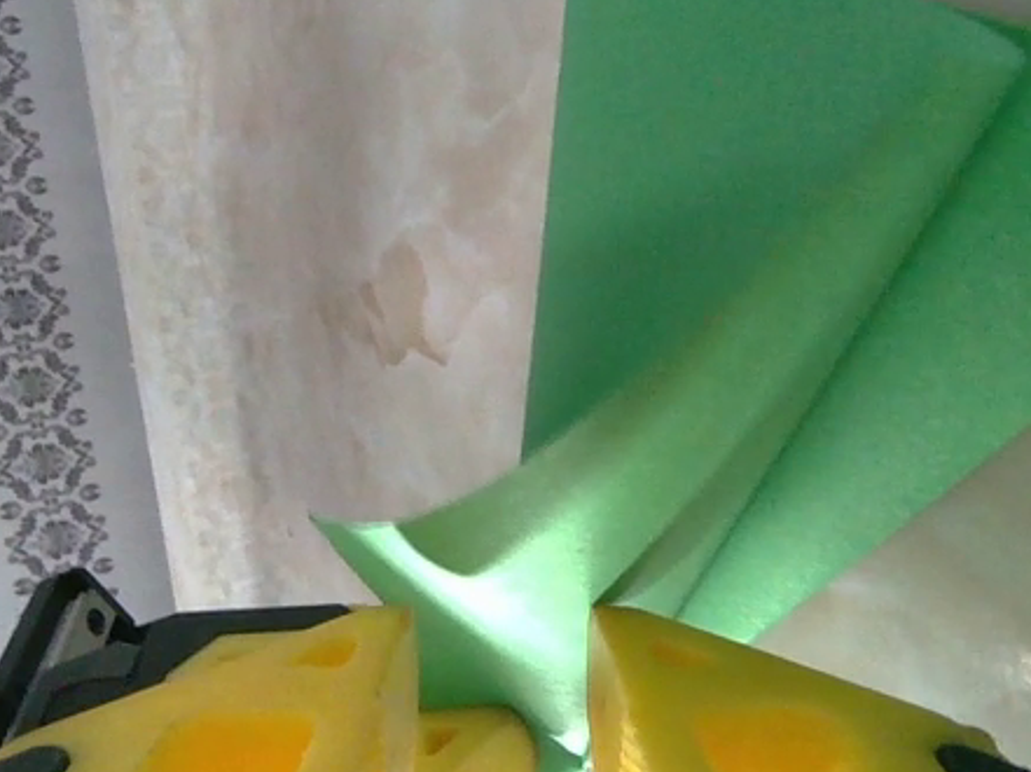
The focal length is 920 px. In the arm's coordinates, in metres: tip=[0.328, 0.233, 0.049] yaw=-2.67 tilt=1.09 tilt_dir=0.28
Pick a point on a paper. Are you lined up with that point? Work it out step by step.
Paper: pixel (779, 274)
Where the gripper would land if lowered straight down: (708, 583)
Gap right in the image ≈ 0.004 m
Gap up in the image ≈ 0.037 m
Image right, in the arm's axes = (cos(yaw), sin(yaw)) = (cos(-2.67), sin(-2.67)) = (-0.891, -0.454)
Image up, in the arm's axes = (-sin(yaw), cos(yaw)) = (0.454, -0.891)
Move = gap right · image right + gap up · image up = 0.004 · (-0.891, -0.454) + 0.037 · (0.454, -0.891) = (0.013, -0.035) m
Target = tip + move = (0.328, 0.233) + (0.013, -0.035) = (0.341, 0.198) m
Distance to move = √(0.013² + (-0.035)²) = 0.037 m
Lined up (within 0.02 m)? 0.037 ≥ 0.02, so no
